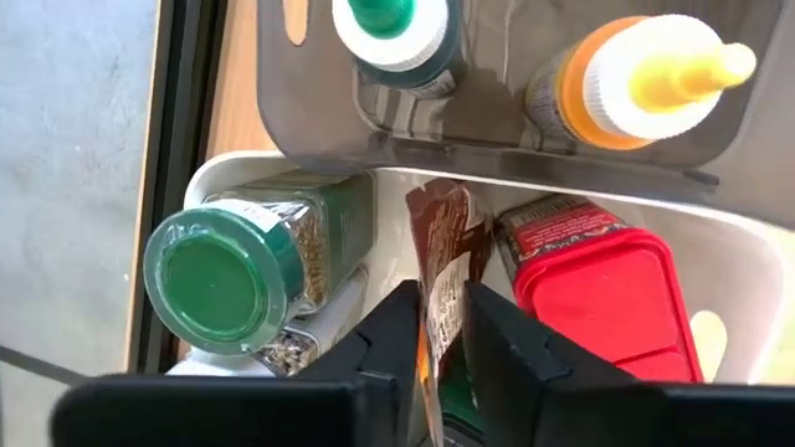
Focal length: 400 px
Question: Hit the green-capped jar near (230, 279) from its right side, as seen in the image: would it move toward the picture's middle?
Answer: no

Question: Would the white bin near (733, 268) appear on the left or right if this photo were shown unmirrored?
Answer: right

